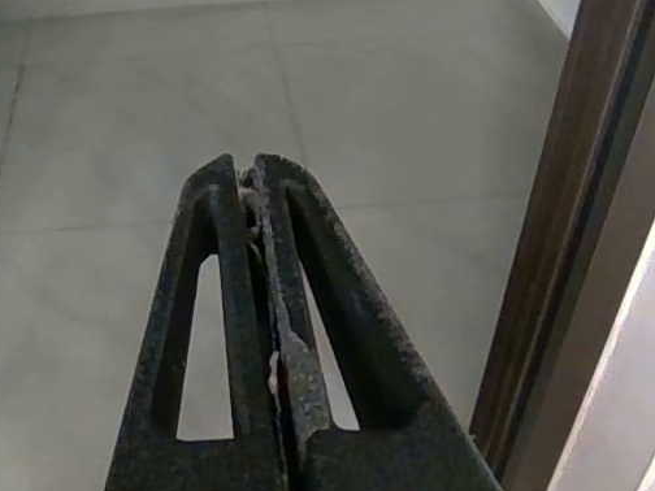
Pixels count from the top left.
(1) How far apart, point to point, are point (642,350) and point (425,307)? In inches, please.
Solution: 33.7 in.
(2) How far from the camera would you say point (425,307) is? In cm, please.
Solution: 138.4 cm.
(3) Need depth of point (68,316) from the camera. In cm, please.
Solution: 131.8 cm.
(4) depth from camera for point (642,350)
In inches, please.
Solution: 20.8 in.
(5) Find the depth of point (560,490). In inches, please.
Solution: 26.7 in.
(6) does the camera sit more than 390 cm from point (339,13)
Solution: No.
